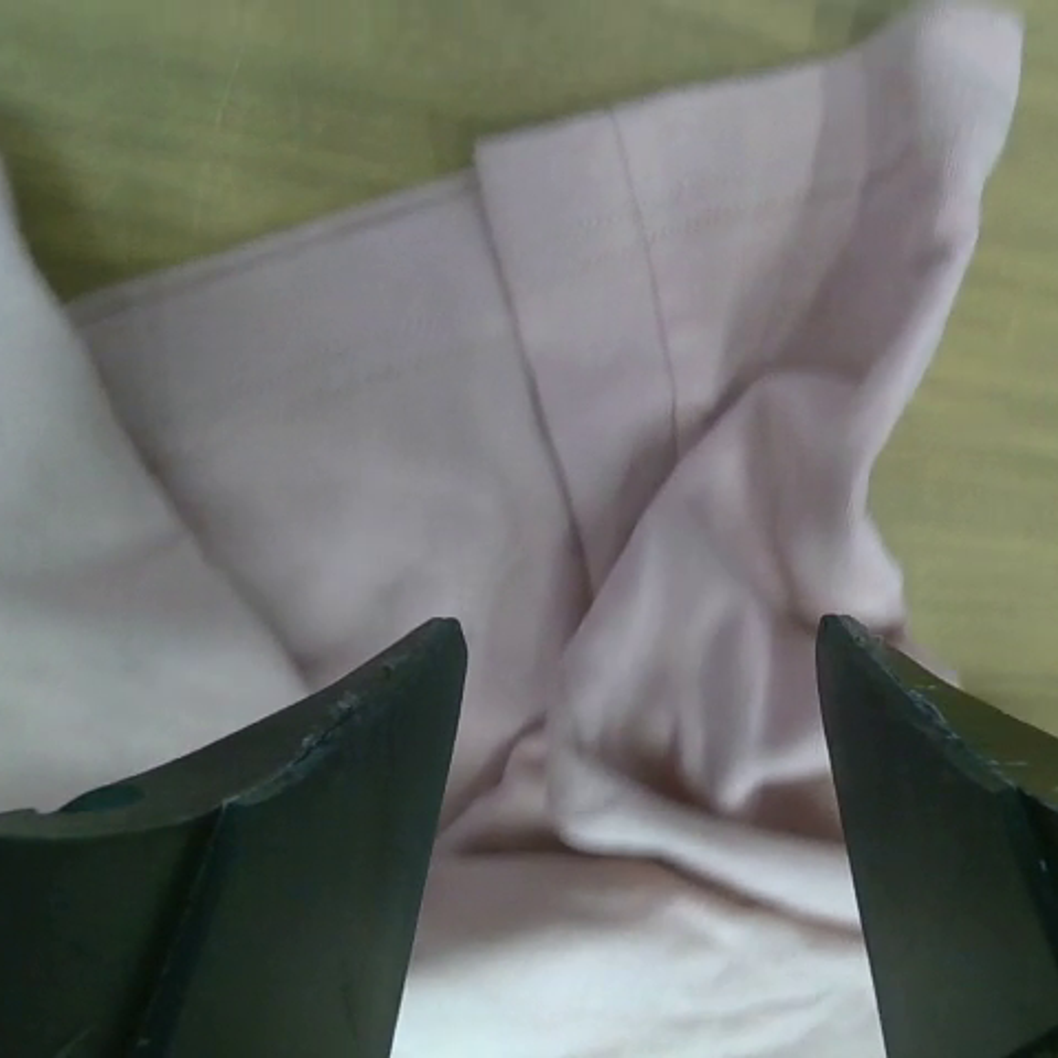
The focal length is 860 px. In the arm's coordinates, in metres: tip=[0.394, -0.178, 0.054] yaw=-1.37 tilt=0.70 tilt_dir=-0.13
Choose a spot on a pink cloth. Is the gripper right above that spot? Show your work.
Pink cloth: at (567, 397)
Spot straight below the gripper: (586, 562)
Offset right in the image ≈ -0.003 m
Offset up in the image ≈ 0.036 m
Image right, in the arm's axes = (cos(yaw), sin(yaw)) = (cos(-1.37), sin(-1.37)) = (0.199, -0.980)
Image up, in the arm's axes = (-sin(yaw), cos(yaw)) = (0.980, 0.199)
Move = offset right × image right + offset up × image up = -0.003 × (0.199, -0.980) + 0.036 × (0.980, 0.199) = (0.035, 0.010) m
Target = tip + move = (0.394, -0.178) + (0.035, 0.010) = (0.429, -0.168) m
Length of the move = √(0.035² + 0.010²) = 0.036 m
Lined up (within 0.02 m)? 0.036 ≥ 0.02, so no
